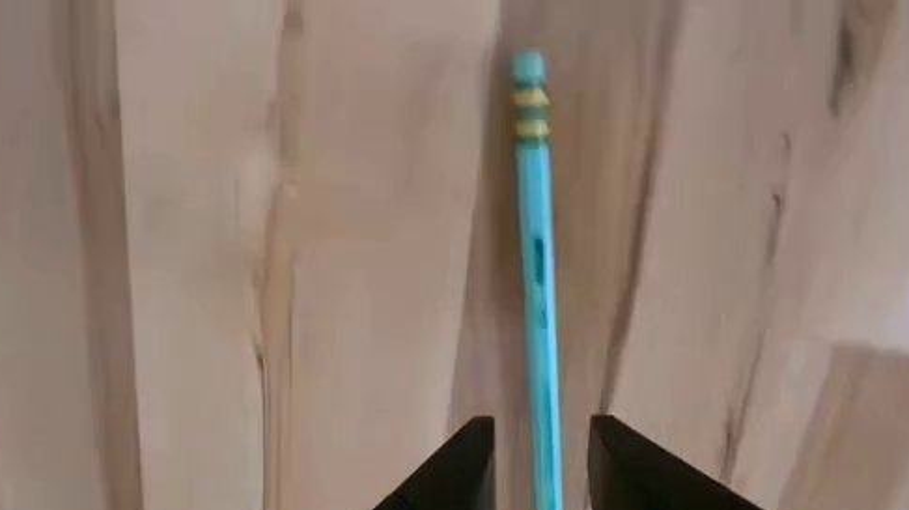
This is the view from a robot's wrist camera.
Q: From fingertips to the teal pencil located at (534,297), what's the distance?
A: 2.2 in
